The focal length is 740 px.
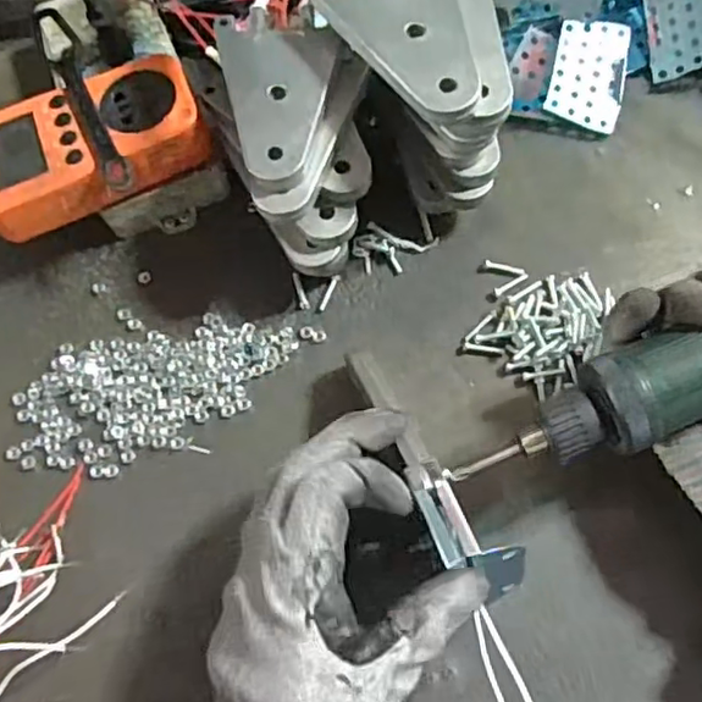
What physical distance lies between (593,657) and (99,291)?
0.326m

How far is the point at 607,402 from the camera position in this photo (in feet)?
0.968

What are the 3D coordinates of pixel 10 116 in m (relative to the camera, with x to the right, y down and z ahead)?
(-0.188, -0.130, 0.412)

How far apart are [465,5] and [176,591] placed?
0.317 meters

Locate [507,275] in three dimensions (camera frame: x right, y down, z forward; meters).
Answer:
(0.087, -0.042, 0.411)

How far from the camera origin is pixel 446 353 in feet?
1.317

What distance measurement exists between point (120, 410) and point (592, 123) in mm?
323

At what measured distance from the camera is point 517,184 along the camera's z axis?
44.0 centimetres

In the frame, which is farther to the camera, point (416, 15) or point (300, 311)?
point (300, 311)

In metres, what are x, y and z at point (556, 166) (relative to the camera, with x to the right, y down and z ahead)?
(0.125, -0.112, 0.444)

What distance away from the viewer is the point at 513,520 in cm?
36.4

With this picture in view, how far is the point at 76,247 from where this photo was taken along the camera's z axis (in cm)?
45.3

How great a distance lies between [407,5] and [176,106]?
0.132 meters

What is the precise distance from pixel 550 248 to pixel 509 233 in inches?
0.97

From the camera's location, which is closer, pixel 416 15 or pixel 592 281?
pixel 416 15

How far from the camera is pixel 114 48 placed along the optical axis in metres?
0.463

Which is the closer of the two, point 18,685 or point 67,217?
point 18,685

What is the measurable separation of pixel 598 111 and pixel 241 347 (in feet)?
0.847

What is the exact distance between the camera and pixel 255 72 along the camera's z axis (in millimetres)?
369

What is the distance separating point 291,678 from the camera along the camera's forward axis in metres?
0.266

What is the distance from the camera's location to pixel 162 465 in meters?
0.393
